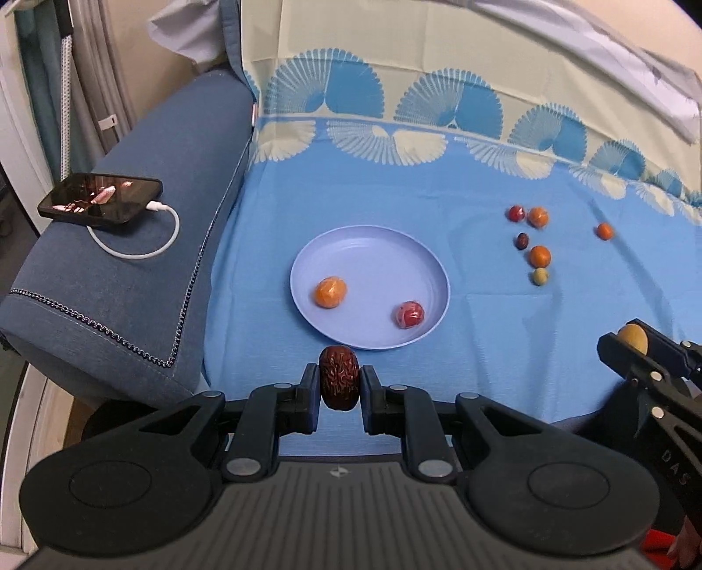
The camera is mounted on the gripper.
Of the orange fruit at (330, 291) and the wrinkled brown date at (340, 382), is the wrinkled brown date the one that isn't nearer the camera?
No.
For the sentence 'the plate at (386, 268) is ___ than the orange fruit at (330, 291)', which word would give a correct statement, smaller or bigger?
Bigger.
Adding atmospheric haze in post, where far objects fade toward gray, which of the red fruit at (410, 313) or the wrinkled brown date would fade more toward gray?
The red fruit.
